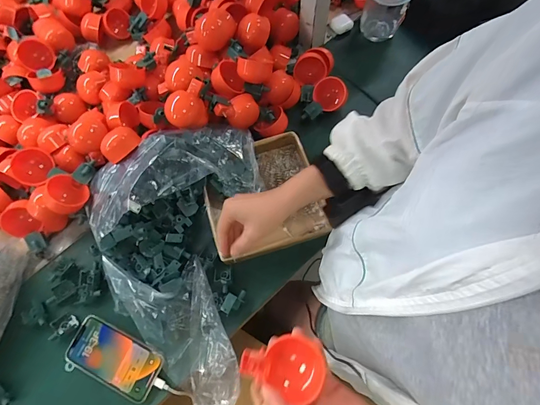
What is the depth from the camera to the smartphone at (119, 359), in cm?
52.1
